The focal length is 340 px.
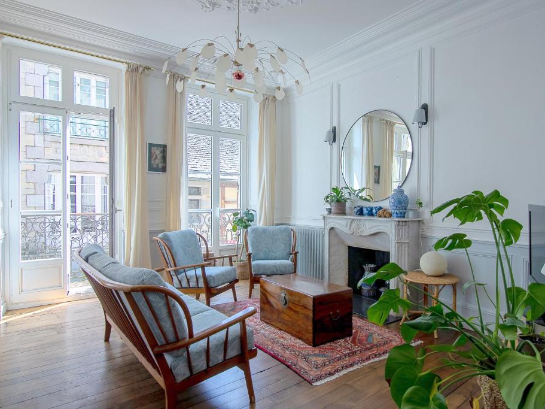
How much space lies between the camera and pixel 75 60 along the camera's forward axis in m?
4.36

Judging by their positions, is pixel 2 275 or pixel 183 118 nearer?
pixel 2 275

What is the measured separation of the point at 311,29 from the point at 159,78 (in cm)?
220

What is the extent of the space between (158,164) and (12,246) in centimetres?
190

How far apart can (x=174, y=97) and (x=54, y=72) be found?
142cm

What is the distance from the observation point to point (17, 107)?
4.00m

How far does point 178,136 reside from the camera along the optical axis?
192 inches

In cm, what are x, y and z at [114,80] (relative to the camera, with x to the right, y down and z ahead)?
(-211, -165, 465)

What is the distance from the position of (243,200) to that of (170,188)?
1465 mm

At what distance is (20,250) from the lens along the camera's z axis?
4.05m

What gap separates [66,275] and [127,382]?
98.8 inches

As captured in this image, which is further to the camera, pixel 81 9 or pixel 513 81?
pixel 81 9

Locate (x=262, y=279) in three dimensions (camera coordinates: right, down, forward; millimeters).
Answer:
(-96, 762, 3514)

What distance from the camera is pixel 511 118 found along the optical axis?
3.12 m

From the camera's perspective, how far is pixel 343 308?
299 cm

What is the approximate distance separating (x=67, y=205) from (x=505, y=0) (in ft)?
16.9

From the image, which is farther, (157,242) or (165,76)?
(165,76)

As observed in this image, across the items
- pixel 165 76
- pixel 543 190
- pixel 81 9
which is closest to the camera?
pixel 543 190

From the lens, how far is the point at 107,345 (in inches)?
118

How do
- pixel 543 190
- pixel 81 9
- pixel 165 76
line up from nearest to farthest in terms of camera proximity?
pixel 543 190
pixel 81 9
pixel 165 76

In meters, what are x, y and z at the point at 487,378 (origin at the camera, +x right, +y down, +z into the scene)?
(0.57, 0.46, 0.91)

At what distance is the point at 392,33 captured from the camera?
3951 mm

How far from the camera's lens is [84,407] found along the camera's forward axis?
2.10m
